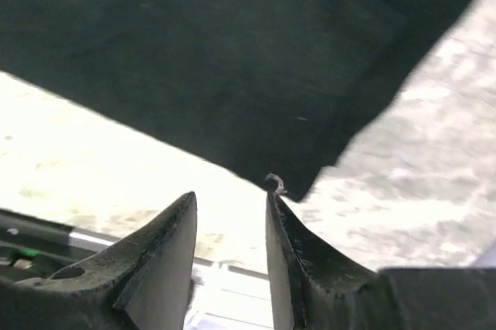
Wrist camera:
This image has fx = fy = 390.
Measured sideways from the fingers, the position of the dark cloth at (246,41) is 0.6 cm to the right.
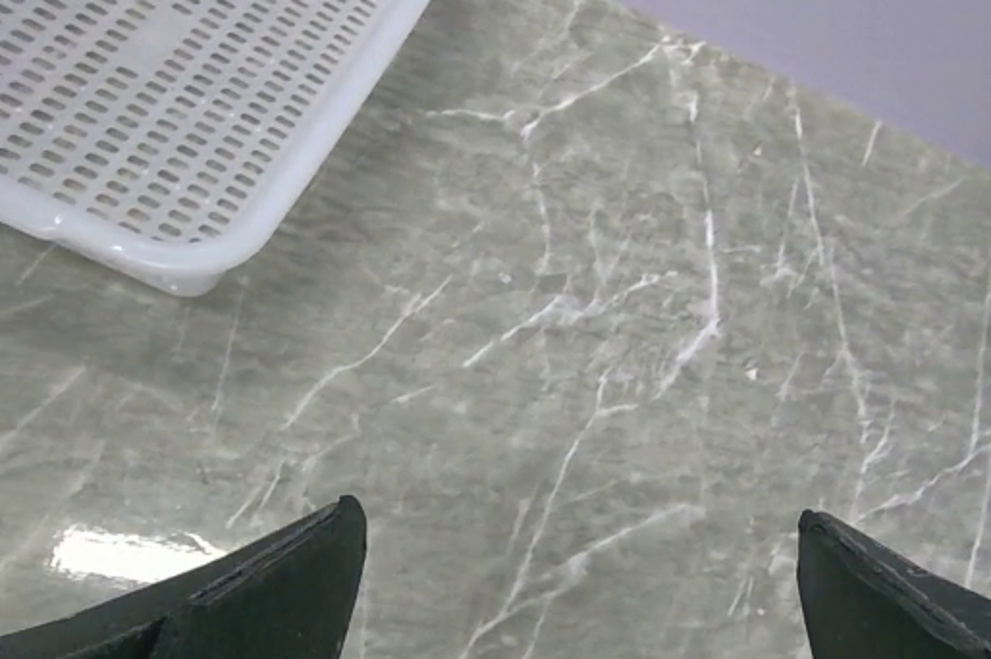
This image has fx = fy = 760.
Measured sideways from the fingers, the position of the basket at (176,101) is 23.8 cm to the left.
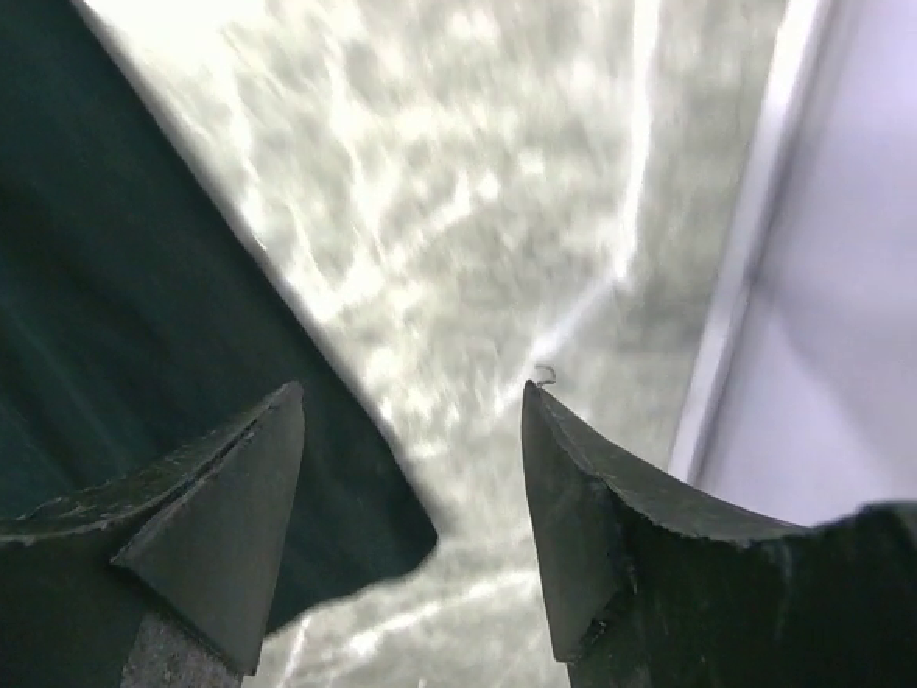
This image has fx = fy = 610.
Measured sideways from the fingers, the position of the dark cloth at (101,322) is 11.2 cm to the left.
